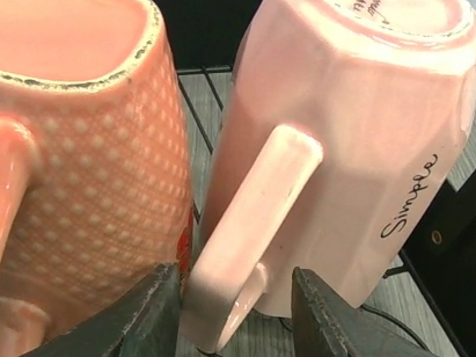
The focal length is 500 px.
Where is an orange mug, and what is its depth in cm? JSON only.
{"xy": [57, 141], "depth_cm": 10.7}
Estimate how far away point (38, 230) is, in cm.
12.0
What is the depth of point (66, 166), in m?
0.111
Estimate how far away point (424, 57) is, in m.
0.123
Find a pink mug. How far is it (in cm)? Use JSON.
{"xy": [357, 70], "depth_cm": 12.2}
